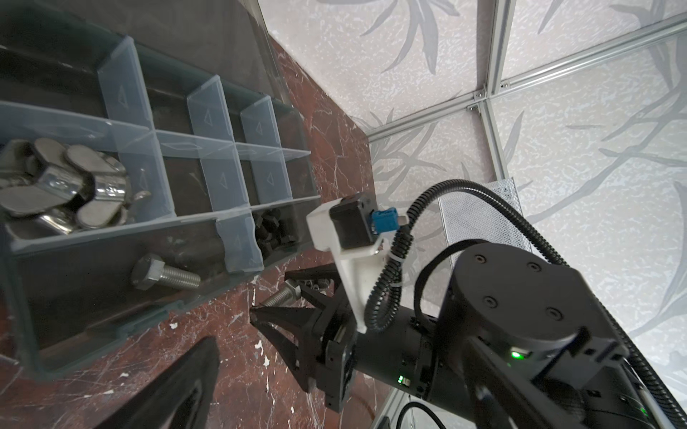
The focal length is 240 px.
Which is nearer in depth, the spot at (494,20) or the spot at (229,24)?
spot at (229,24)
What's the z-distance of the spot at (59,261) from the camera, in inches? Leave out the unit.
6.4
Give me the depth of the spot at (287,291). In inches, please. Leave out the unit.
10.0
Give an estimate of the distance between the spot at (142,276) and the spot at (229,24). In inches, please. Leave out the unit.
13.0
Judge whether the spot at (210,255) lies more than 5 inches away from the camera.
yes
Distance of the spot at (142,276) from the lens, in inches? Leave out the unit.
7.5
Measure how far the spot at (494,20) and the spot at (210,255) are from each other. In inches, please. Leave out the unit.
24.6
